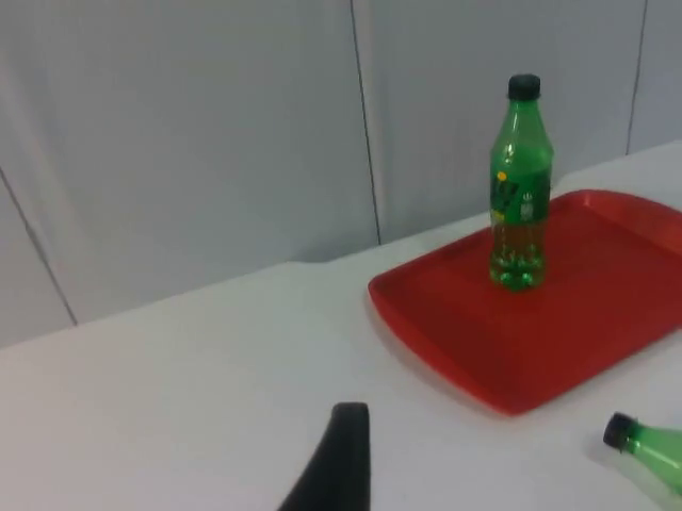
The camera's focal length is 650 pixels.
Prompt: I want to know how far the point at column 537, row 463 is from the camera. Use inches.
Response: about 21.5 inches

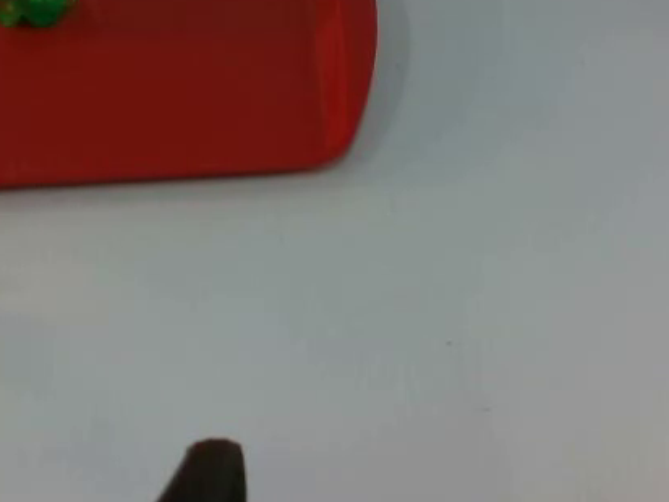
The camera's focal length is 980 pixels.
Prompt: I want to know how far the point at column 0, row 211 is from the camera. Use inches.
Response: about 20.3 inches

